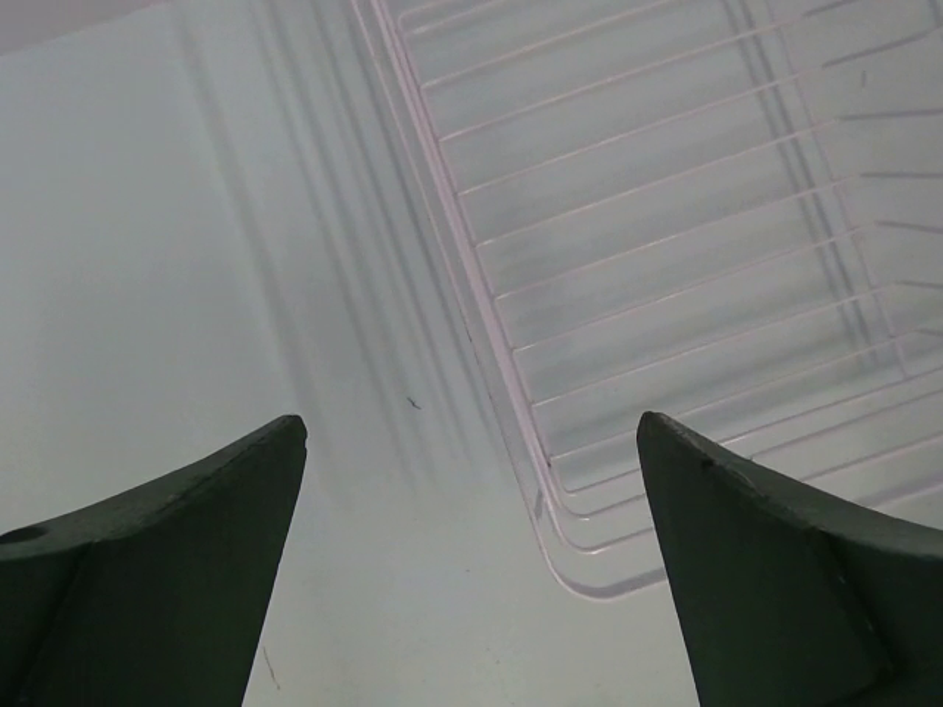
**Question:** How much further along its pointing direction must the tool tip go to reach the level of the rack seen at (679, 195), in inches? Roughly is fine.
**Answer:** Around 8 inches to go.

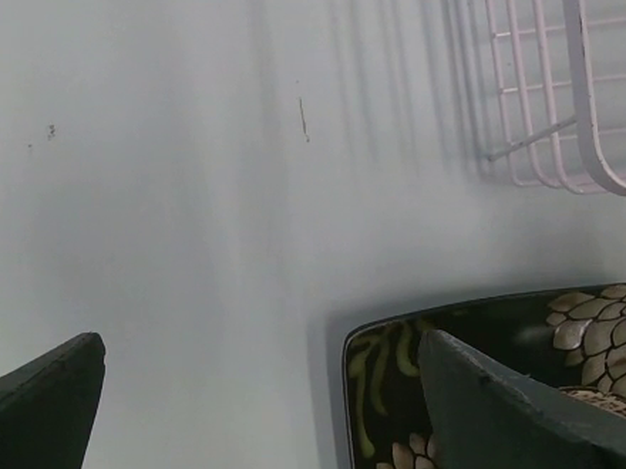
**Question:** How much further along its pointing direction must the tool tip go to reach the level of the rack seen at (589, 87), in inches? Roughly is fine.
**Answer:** Around 4 inches to go.

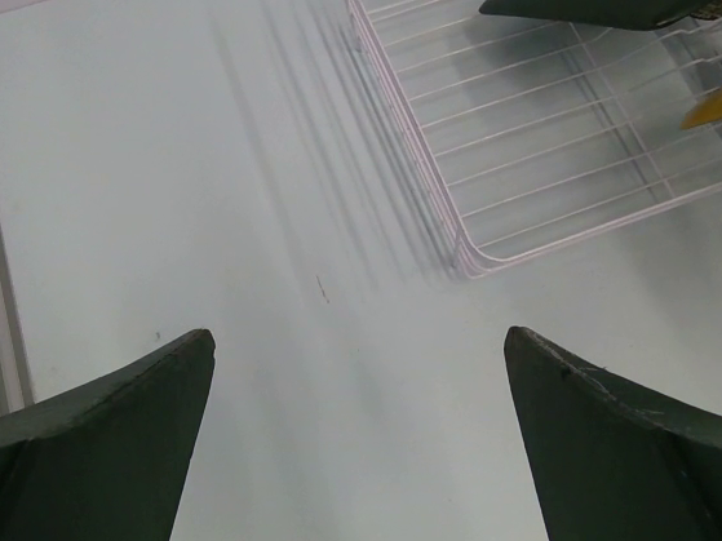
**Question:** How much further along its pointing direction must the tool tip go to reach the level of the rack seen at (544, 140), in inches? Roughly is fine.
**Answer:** Around 12 inches to go.

